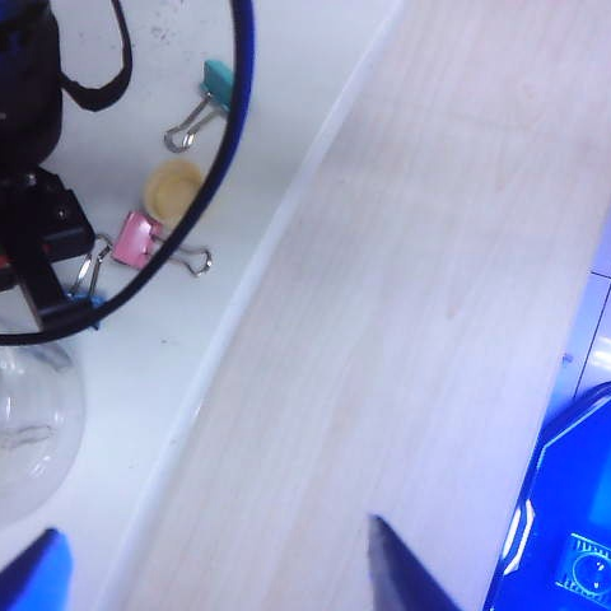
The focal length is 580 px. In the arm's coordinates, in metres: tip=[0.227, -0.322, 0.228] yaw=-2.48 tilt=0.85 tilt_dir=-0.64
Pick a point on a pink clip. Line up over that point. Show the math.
Pink clip: pixel (135, 245)
Where the gripper would land: (372, 509)
Offset right in the image ≈ -0.103 m
Offset up in the image ≈ 0.122 m
Image right, in the arm's axes = (cos(yaw), sin(yaw)) = (cos(-2.48), sin(-2.48)) = (-0.789, -0.614)
Image up, in the arm's axes = (-sin(yaw), cos(yaw)) = (0.614, -0.789)
Move = offset right * image right + offset up * image up = -0.103 * (-0.789, -0.614) + 0.122 * (0.614, -0.789) = (0.156, -0.033) m
New position = tip + move = (0.227, -0.322) + (0.156, -0.033) = (0.383, -0.355) m
Length of the move = sqrt(0.156^2 + (-0.033)^2) = 0.159 m
Lined up already (within 0.02 m)? 0.159 >= 0.02, so no
